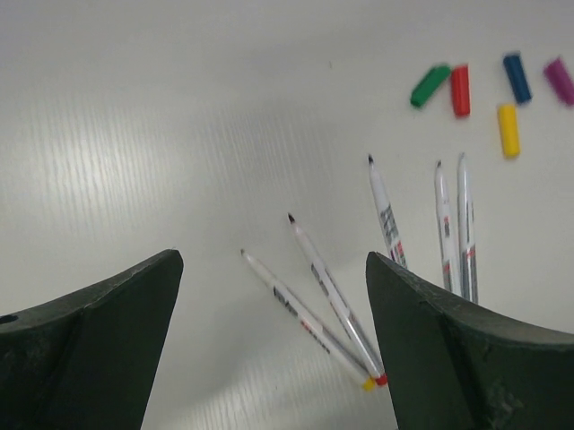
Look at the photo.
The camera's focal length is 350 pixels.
<question>Where should a robot be, left or right of the yellow cap at (507, 111), to push it away from the side edge of the picture it's nearest?
a: left b: right</question>
<answer>b</answer>
<question>Turn this picture through a full turn: is the purple cap at (557, 73) then on the left or right of it?
a: left b: right</question>
<answer>b</answer>
